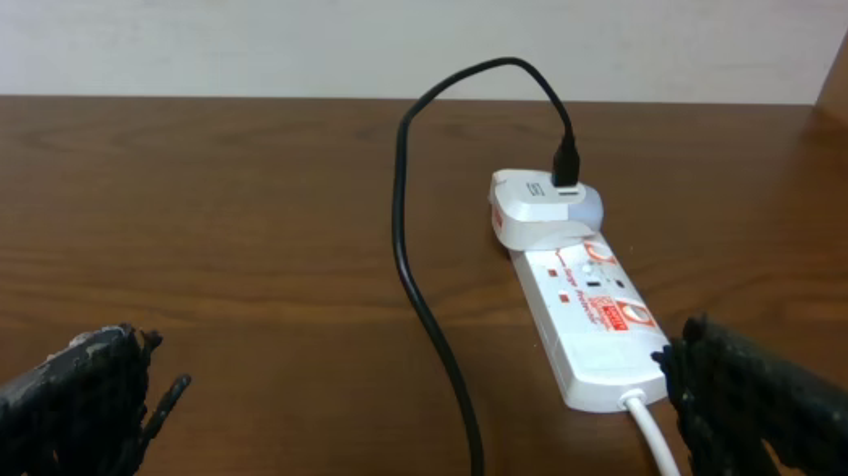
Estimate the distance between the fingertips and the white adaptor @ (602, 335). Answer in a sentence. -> Distance from the claw tips to the white adaptor @ (602, 335) is estimated at 22.5 centimeters.
